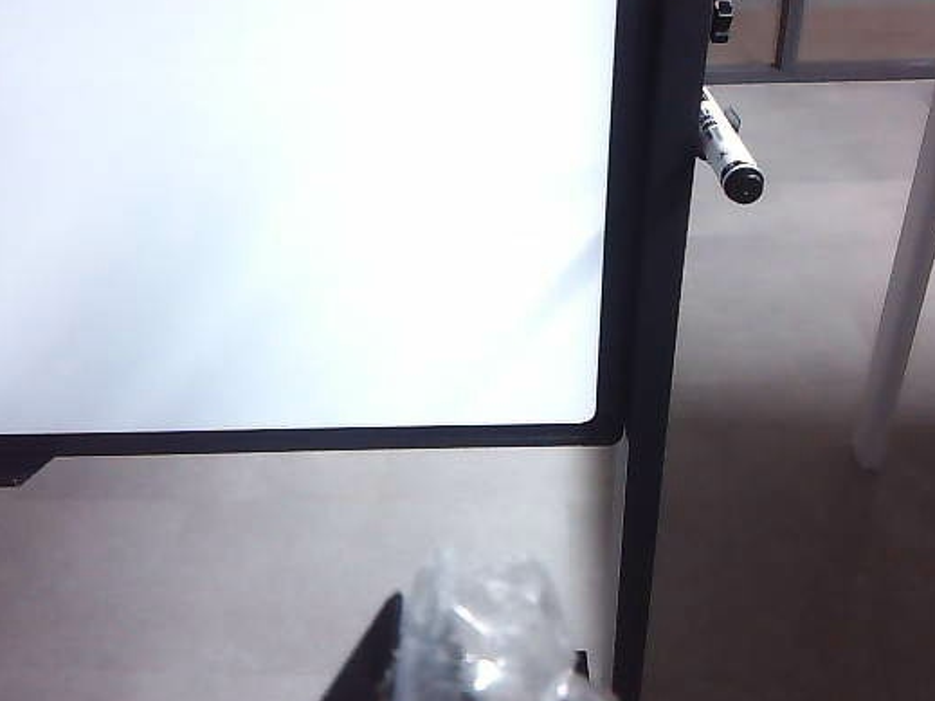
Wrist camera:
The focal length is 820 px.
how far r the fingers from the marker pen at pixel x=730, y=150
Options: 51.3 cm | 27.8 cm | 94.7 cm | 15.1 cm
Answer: 27.8 cm
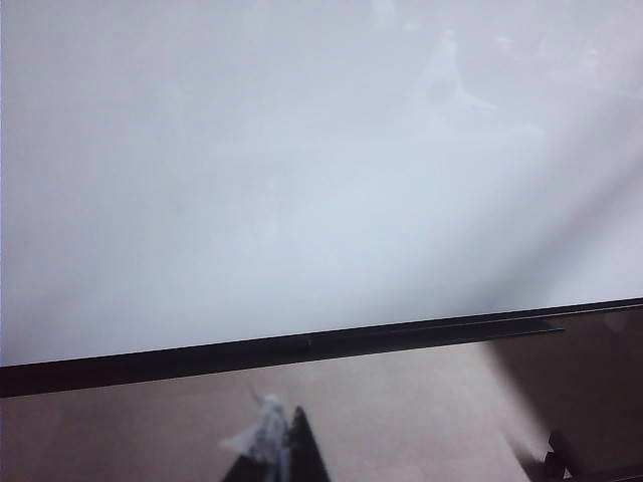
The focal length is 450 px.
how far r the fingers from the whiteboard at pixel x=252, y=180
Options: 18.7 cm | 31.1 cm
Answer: 31.1 cm
